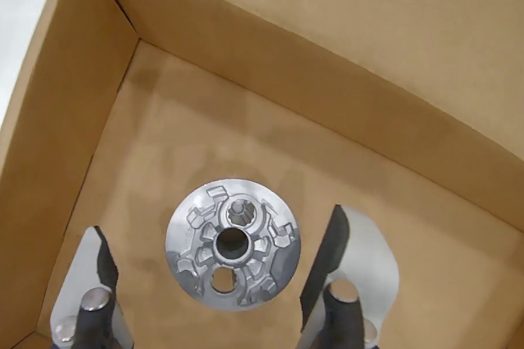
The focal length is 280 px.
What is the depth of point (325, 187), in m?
0.167
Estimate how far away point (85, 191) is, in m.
0.173
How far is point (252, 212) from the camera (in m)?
0.112
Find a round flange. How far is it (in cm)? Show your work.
Location: (238, 227)
Edge pixels: (165, 244), (300, 244)
Apparent size = 300 - 165 = 135 px
Actual size ≈ 5.4 cm
Depth = focal length * actual size / apparent size = 280 * 5.4 / 135 = 11.2 cm
